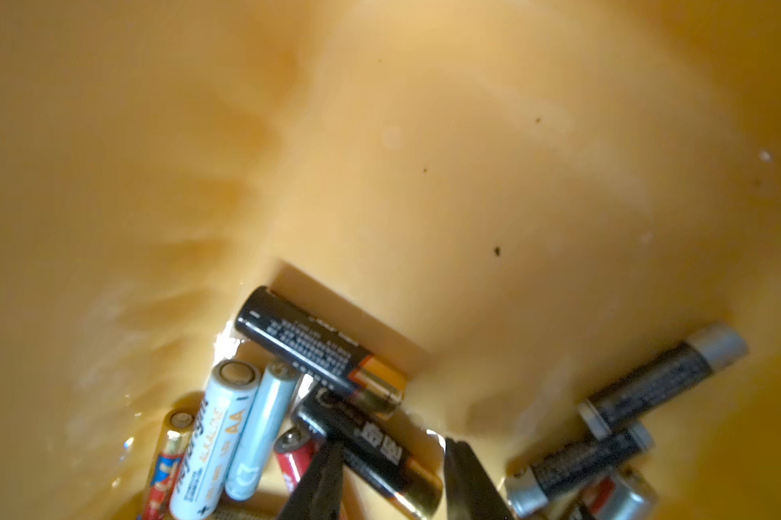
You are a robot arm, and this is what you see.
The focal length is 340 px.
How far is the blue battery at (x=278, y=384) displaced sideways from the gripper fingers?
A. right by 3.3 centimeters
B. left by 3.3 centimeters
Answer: B. left by 3.3 centimeters
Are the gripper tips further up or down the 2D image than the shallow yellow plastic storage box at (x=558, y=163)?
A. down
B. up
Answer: A. down
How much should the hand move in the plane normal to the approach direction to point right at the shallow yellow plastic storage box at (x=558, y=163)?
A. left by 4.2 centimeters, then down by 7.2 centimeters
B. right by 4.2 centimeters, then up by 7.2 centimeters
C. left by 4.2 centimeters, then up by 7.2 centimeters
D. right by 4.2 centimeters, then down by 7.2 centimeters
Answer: B. right by 4.2 centimeters, then up by 7.2 centimeters
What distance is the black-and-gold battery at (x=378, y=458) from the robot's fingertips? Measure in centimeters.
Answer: 0.4 centimeters
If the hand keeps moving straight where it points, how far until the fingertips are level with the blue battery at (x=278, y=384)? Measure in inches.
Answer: 0.4 inches
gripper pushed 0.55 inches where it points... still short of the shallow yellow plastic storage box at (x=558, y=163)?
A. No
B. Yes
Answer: B. Yes
